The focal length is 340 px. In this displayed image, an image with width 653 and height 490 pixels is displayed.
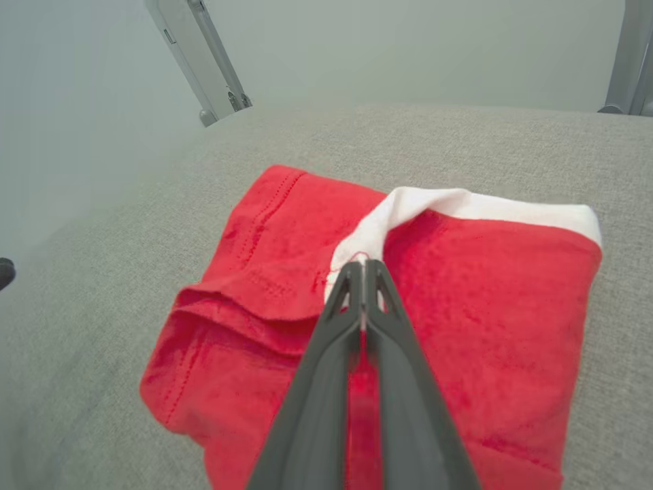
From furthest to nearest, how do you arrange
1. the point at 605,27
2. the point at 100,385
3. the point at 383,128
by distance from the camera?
the point at 605,27, the point at 383,128, the point at 100,385

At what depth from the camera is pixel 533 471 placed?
8.4cm

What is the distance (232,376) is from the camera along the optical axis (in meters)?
0.12

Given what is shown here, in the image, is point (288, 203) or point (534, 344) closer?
point (534, 344)

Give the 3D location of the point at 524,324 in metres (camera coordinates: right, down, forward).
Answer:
(0.065, 0.026, 0.105)

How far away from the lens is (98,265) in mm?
316

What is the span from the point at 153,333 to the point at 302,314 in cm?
15.7

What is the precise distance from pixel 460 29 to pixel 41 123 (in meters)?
0.85

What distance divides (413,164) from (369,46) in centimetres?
51.4

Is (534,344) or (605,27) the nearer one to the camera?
(534,344)

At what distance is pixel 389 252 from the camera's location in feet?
0.44

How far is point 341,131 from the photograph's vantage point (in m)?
0.34

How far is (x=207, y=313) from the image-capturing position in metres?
0.13

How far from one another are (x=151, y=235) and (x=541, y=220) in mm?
310

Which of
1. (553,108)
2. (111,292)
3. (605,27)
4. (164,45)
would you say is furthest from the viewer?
(164,45)

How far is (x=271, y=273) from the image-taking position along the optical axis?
0.448 feet

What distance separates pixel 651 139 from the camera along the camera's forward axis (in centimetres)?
20.7

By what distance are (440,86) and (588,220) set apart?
0.59 metres

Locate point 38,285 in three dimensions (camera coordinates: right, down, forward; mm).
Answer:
(-281, 40, 340)

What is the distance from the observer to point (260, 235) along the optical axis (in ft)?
0.52

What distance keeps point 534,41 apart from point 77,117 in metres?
0.92

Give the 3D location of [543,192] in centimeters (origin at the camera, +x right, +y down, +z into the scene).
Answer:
(13.4, -3.2, 19.6)
